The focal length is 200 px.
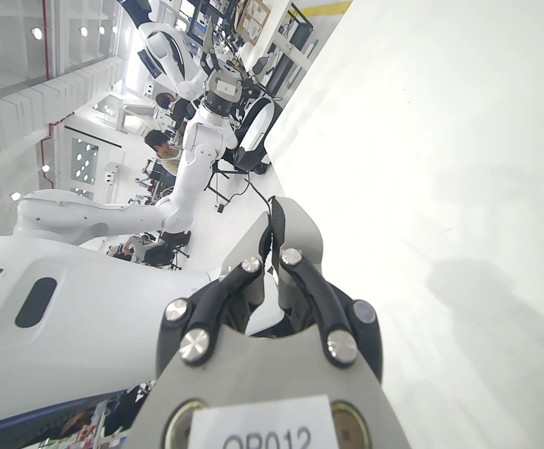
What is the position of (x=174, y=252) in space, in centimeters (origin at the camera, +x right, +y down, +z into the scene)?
(-196.6, 72.4, 373.6)

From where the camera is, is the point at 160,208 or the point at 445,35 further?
the point at 160,208

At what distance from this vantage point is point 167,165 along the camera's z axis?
2.32 m

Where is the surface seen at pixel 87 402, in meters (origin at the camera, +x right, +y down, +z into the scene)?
(-0.292, 0.290, 0.288)

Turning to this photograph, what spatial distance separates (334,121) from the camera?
1.342 ft

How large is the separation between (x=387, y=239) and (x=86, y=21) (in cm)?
661.2

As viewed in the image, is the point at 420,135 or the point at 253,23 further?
the point at 253,23

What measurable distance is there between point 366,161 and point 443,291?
207mm

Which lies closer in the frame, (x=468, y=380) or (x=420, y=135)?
(x=468, y=380)

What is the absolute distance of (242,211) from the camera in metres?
2.35

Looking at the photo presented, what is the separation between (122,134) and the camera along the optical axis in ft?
14.72

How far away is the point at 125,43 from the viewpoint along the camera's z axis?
14.124 ft

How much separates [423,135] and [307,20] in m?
2.44

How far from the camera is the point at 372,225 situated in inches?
11.12

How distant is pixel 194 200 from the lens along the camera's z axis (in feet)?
1.97

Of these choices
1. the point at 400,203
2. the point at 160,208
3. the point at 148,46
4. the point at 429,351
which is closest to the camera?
the point at 429,351

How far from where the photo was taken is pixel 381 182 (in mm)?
290

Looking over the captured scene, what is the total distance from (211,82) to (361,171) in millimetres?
350

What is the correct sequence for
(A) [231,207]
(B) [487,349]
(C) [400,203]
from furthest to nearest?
(A) [231,207] → (C) [400,203] → (B) [487,349]

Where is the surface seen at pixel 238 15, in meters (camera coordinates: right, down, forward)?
(-0.261, -1.420, 1.343)

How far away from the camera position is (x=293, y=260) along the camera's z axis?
0.09m

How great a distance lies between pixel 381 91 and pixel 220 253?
99.73 inches

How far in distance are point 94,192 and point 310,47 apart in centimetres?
551.4
